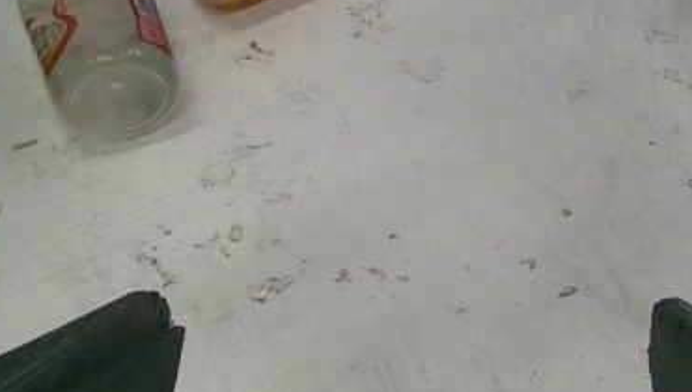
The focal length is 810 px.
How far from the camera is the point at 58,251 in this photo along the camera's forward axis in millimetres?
389

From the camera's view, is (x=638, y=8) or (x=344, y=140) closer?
(x=344, y=140)

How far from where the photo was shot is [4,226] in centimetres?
39.3

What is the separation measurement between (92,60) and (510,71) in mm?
221

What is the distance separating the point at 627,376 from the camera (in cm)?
38.0

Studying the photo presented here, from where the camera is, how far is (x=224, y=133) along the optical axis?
423mm

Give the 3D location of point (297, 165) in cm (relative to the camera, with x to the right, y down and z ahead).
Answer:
(-2.3, -1.5, 41.7)

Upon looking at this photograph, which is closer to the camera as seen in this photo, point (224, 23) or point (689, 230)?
point (689, 230)

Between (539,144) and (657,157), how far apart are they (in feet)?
0.224

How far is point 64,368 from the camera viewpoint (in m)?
0.109

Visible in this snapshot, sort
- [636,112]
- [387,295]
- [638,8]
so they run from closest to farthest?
1. [387,295]
2. [636,112]
3. [638,8]

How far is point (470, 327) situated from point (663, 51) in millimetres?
216

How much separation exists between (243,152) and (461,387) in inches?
6.31

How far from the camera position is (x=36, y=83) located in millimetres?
427

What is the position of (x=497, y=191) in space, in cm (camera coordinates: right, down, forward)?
(8.0, -0.2, 41.9)

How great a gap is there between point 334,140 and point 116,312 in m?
0.299

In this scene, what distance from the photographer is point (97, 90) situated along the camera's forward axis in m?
0.376

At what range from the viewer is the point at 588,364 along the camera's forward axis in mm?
381

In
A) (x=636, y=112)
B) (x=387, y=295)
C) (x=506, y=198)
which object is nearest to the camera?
(x=387, y=295)

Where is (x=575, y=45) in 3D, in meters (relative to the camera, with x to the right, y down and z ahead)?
(0.136, -0.088, 0.466)

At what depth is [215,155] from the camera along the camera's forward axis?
16.42 inches

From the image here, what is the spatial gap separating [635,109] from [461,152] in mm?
109

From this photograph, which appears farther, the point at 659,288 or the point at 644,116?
the point at 644,116
